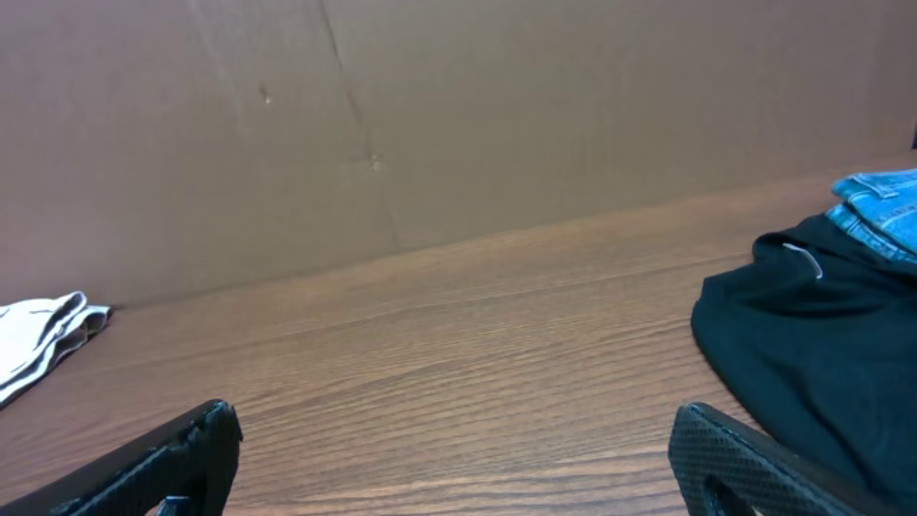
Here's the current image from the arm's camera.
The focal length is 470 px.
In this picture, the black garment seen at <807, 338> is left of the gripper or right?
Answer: Going by the photo, right.
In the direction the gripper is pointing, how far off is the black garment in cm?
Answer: The black garment is 19.6 centimeters ahead.
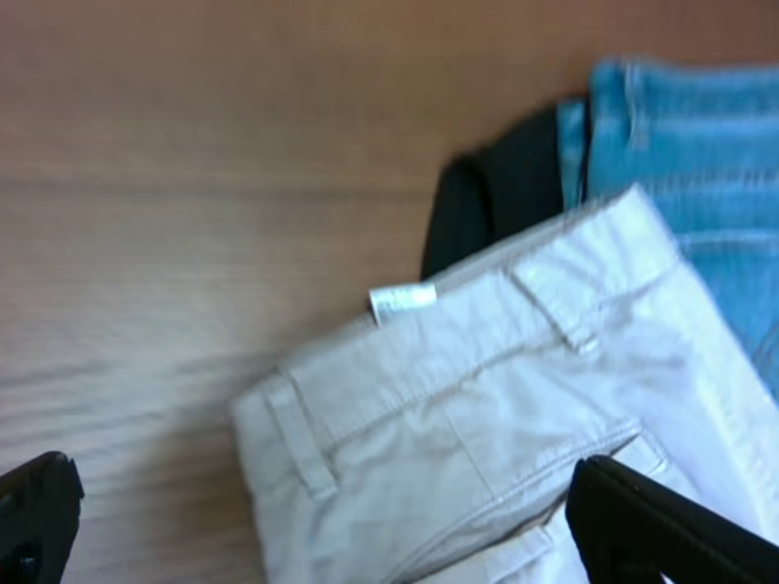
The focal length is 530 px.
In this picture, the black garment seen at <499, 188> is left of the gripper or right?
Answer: Going by the photo, right.
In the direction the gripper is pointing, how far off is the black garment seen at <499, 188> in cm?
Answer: The black garment seen at <499, 188> is 21.9 centimeters ahead.
